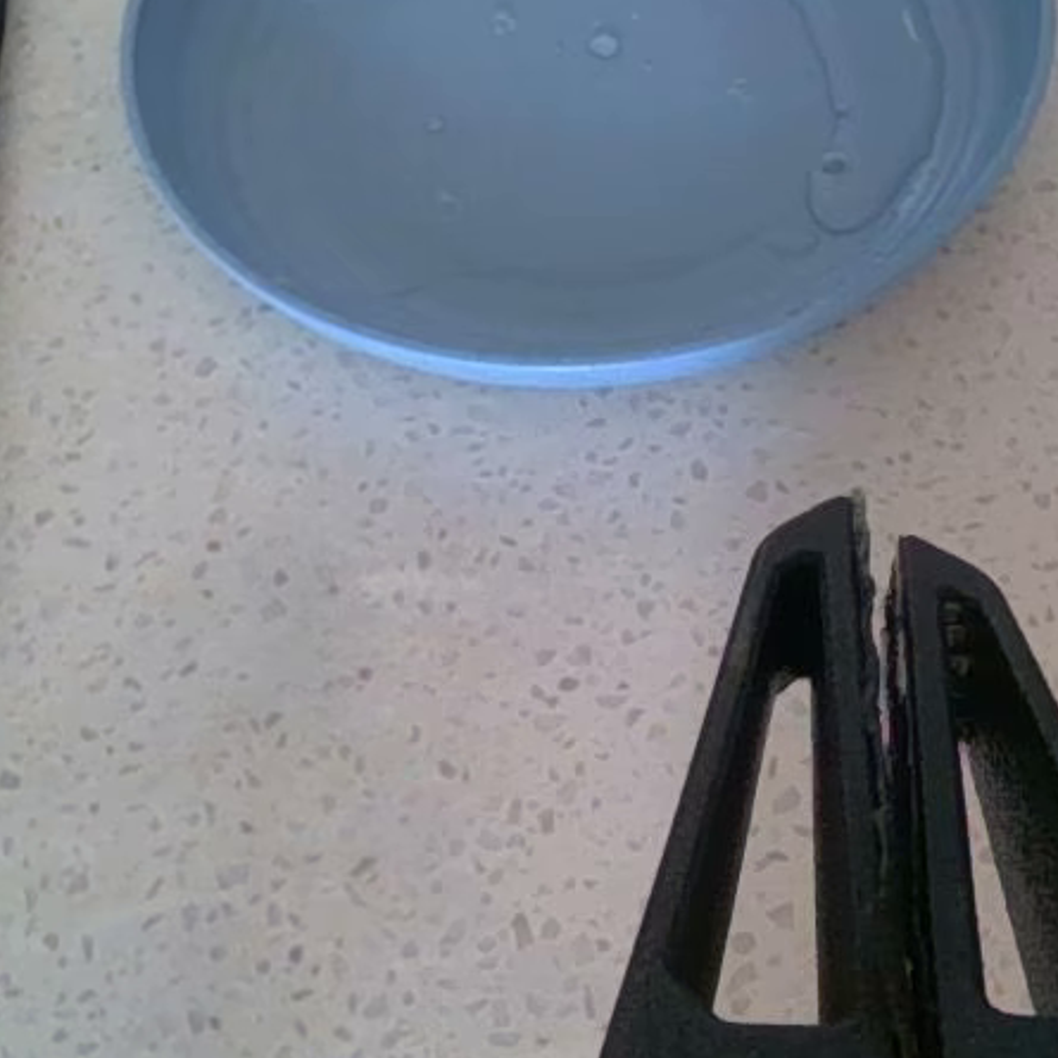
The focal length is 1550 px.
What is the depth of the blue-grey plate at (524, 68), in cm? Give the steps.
Physical span: about 20.3 cm
Opposite edges: (124, 68), (1049, 68)
Apparent span = 1049 - 124 = 925 px
Distance from the camera = focal length * physical span / apparent span = 1550 * 20.3 / 925 = 34.0 cm
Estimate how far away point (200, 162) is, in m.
0.341
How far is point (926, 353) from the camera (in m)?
0.331
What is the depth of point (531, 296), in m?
0.335
